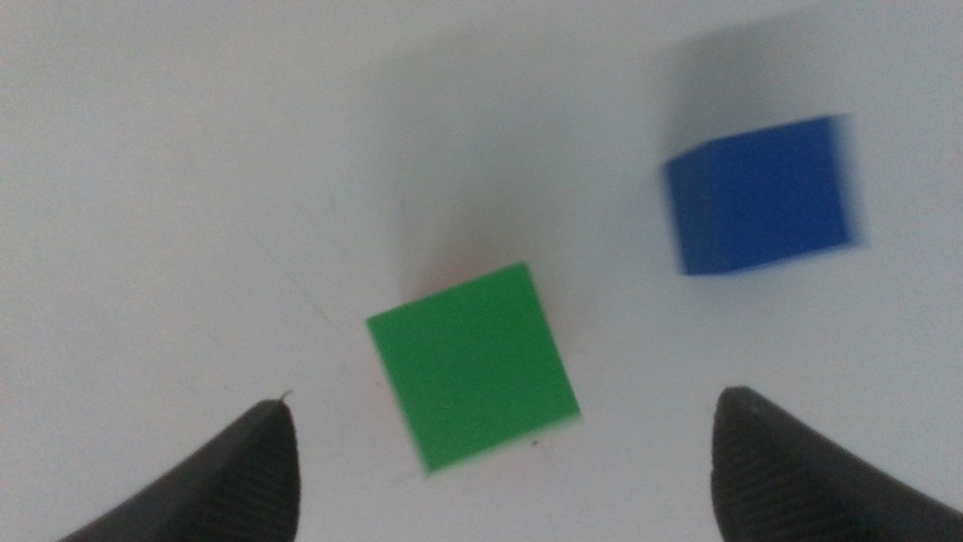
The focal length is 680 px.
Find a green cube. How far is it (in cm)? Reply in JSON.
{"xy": [467, 345], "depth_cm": 20.3}
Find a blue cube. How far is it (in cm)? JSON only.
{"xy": [757, 193], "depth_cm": 25.2}
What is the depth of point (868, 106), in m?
0.30
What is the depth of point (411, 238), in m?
0.30
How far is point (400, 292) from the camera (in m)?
0.30
